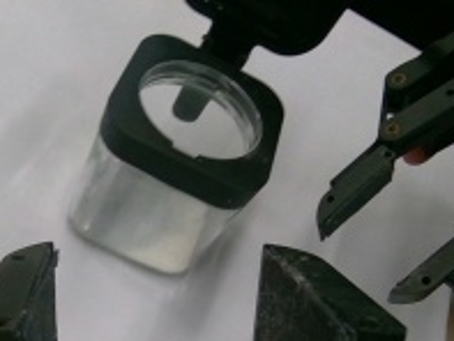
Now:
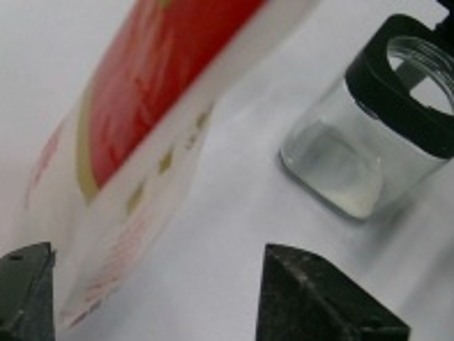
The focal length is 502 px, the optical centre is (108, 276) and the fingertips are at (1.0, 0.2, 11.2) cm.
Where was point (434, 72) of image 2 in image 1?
[214, 93]
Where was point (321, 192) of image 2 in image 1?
[125, 253]
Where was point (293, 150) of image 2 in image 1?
[84, 213]
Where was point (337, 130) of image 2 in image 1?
[119, 190]
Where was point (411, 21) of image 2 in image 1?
[170, 41]
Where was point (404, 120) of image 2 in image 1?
[181, 176]
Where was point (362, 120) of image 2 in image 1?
[139, 180]
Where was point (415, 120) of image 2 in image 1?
[192, 175]
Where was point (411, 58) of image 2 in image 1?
[186, 81]
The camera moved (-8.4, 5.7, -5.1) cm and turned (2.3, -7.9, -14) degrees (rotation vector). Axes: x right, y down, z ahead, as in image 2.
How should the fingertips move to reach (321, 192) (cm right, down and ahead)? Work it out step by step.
In image 1: (125, 253)
Lens distortion: small
Corrected for the turn = (125, 253) rotated by (-2.3, 7.9, 14) degrees = (197, 286)
Shift in x = 197 − 321 = -124 px
Pixels from centre = 197 − 108 = 89 px
Depth = (focal length × move right − pixels from centre × move ahead) / shift = (502 × (-8.4) − 89 × (-5.1)) / (-124) = (-4216.8 − (-453.9)) / (-124) = -3762.9 / (-124) = 30.3 cm
Right of the camera = (x − centre x) × depth / focal length = (321 − 108) × 30.3 / 502 = 12.9 cm
Down from the camera = (y − centre y) × depth / focal length = (192 − 276) × 30.3 / 502 = -5.1 cm
Offset = (right, down, depth) − fingertips = (12.9, -5.1, 30.3) − (1.0, 0.2, 11.2) = (11.9, -5.3, 19.1) cm
Is that point where the fingertips would close? no
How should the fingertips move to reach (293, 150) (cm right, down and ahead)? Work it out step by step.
In image 1: (84, 213)
Lens distortion: small
Corrected for the turn = (84, 213) rotated by (-2.3, 7.9, 14) degrees = (166, 237)
Shift in x = 166 − 293 = -127 px
Pixels from centre = 166 − 108 = 58 px
Depth = (focal length × move right − pixels from centre × move ahead) / shift = (502 × (-8.4) − 58 × (-5.1)) / (-127) = (-4216.8 − (-295.8)) / (-127) = -3921 / (-127) = 30.9 cm
Right of the camera = (x − centre x) × depth / focal length = (293 − 108) × 30.9 / 502 = 11.4 cm
Down from the camera = (y − centre y) × depth / focal length = (150 − 276) × 30.9 / 502 = -7.8 cm
Offset = (right, down, depth) − fingertips = (11.4, -7.8, 30.9) − (1.0, 0.2, 11.2) = (10.4, -8.0, 19.7) cm
Is that point where the fingertips would close? no
